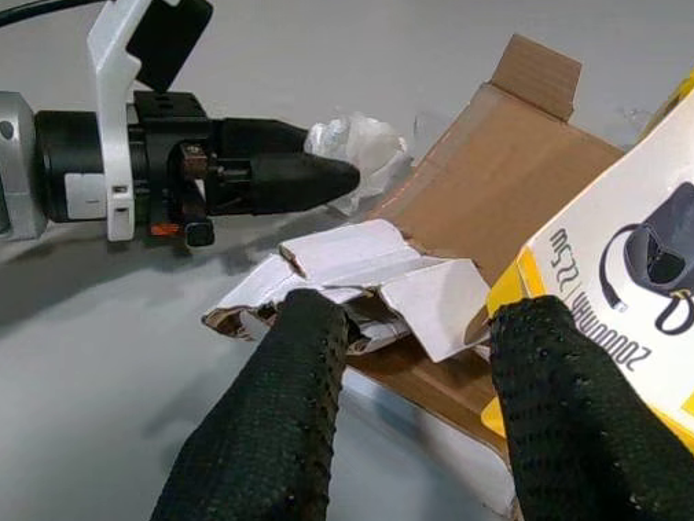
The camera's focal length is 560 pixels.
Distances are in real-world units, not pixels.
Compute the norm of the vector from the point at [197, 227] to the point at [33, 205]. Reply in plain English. ~61 millimeters
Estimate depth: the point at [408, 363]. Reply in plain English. It's 175 millimeters away.
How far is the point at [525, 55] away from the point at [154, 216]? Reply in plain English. approx 191 millimeters
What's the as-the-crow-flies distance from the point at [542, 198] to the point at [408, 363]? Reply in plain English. Straight line: 118 millimeters.
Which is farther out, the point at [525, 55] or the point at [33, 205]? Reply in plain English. The point at [525, 55] lies farther out.
